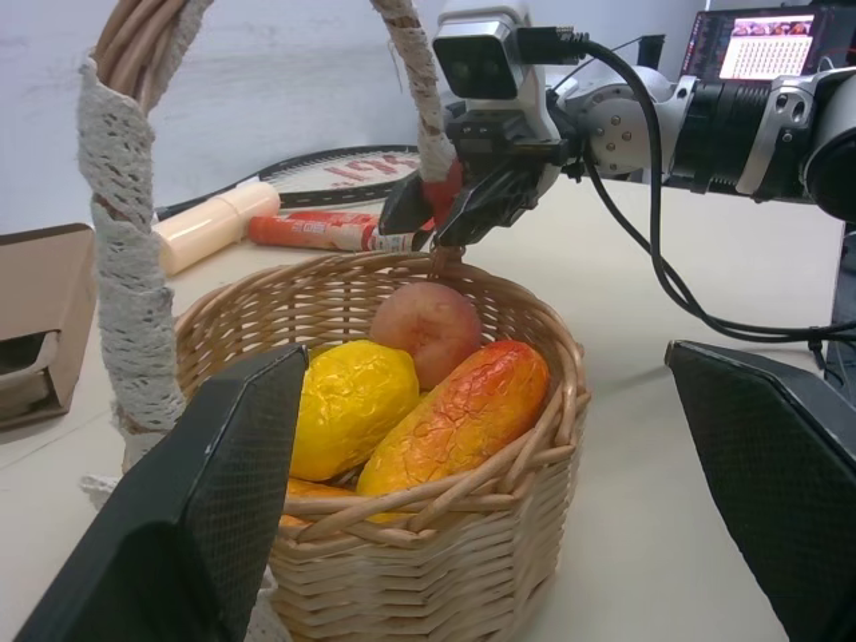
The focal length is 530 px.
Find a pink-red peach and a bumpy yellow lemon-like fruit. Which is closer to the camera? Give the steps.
Pink-red peach: at (425, 320), depth ≈ 25.0 cm
Bumpy yellow lemon-like fruit: at (361, 387), depth ≈ 22.0 cm
Comparison: 22.0 < 25.0
Closer to the camera: bumpy yellow lemon-like fruit
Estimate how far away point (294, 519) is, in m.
0.140
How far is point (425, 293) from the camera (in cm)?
25.5
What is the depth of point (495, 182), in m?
0.283
